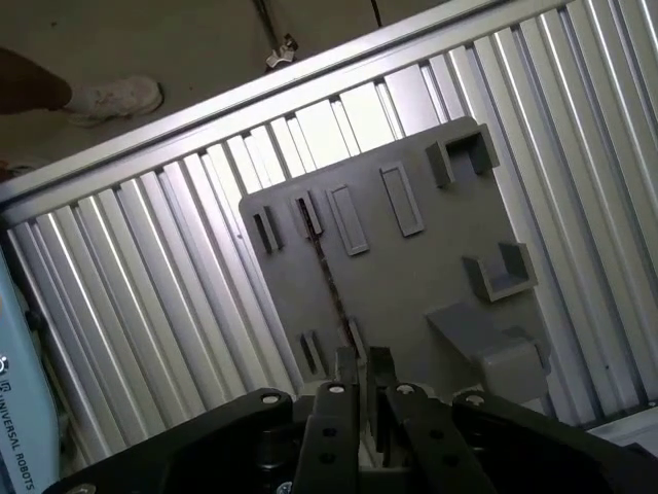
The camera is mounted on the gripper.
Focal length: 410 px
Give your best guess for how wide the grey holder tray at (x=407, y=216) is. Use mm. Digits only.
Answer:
199
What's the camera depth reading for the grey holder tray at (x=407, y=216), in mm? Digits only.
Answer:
327
